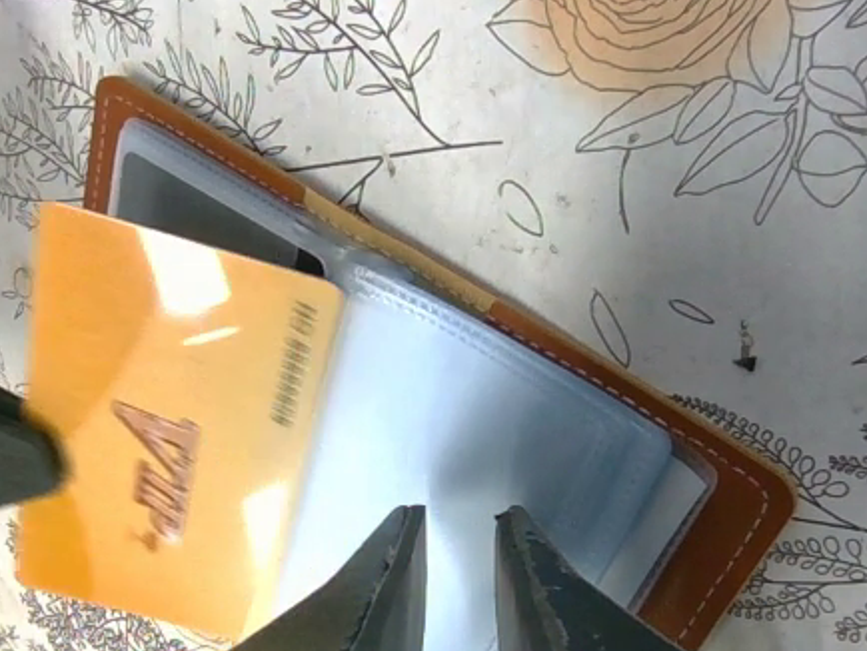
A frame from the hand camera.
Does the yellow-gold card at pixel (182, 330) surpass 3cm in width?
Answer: yes
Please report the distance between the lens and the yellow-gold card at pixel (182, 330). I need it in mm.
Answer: Depth: 152mm.
